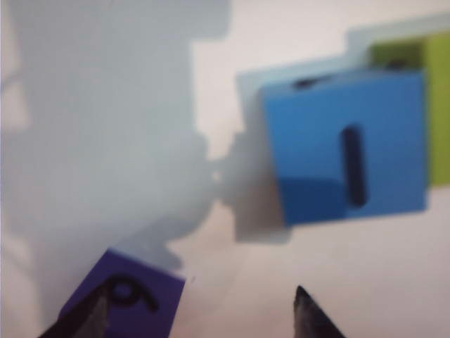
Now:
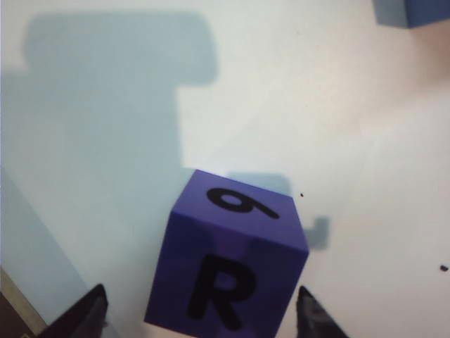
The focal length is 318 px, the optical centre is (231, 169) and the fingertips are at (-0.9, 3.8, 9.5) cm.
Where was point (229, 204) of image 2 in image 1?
[118, 297]
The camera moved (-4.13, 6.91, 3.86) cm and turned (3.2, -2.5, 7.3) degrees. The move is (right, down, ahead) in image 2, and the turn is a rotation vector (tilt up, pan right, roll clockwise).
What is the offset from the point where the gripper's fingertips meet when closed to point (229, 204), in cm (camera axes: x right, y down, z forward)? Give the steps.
Same point in image 1: (118, 297)
Lens distortion: small
With the camera's turn undone = (118, 297) rotated by (-3.2, 2.5, -7.3) degrees = (149, 329)
Shift in y = 329 - 204 = 125 px
Pixels from centre = 329 - 169 = 160 px
Depth = (focal length × move down - pixels from centre × move ahead) / shift = (318 × 6.91 - 160 × 3.86) / 125 = (2197.38 - 617.6) / 125 = 1579.78 / 125 = 12.6 cm
Right of the camera = (x - centre x) × depth / focal length = (229 - 231) × 12.6 / 318 = -0.1 cm
Down from the camera = (y - centre y) × depth / focal length = (204 - 169) × 12.6 / 318 = 1.4 cm
From the fingertips = (right, down, depth) - fingertips = (-0.1, 1.4, 12.6) - (-0.9, 3.8, 9.5) = (0.8, -2.4, 3.1) cm
Is that point where the fingertips would close? no
